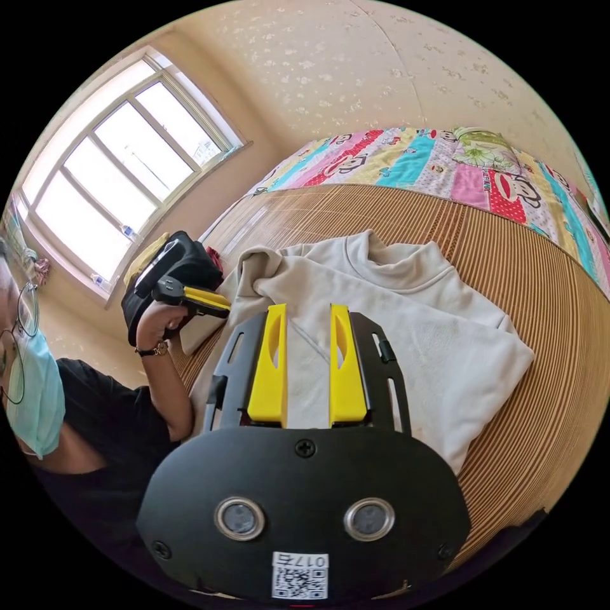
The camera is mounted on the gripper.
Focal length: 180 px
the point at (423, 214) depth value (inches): 15.5
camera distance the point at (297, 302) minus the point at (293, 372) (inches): 2.4
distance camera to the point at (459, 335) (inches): 9.6
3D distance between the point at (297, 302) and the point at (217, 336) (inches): 11.7
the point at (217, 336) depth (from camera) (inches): 20.5
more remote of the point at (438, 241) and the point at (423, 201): point at (423, 201)
